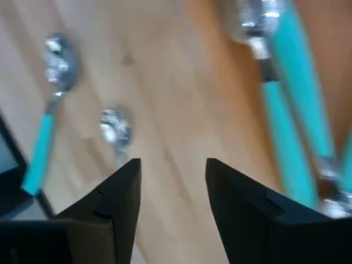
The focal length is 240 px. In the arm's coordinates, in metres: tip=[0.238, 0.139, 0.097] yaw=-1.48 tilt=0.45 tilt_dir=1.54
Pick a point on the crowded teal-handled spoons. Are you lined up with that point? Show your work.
Crowded teal-handled spoons: pixel (275, 95)
Spot straight below the gripper: (222, 123)
Error right in the picture ~ 0.035 m
Error up in the picture ~ 0.026 m
Picture right, in the arm's axes = (cos(yaw), sin(yaw)) = (cos(-1.48), sin(-1.48)) = (0.091, -0.996)
Picture up, in the arm's axes = (-sin(yaw), cos(yaw)) = (0.996, 0.091)
Move = error right * picture right + error up * picture up = 0.035 * (0.091, -0.996) + 0.026 * (0.996, 0.091) = (0.029, -0.032) m
New position = tip + move = (0.238, 0.139) + (0.029, -0.032) = (0.267, 0.107) m
Length of the move = sqrt(0.029**2 + (-0.032)**2) = 0.043 m
Lined up (within 0.02 m)? 0.043 >= 0.02, so no
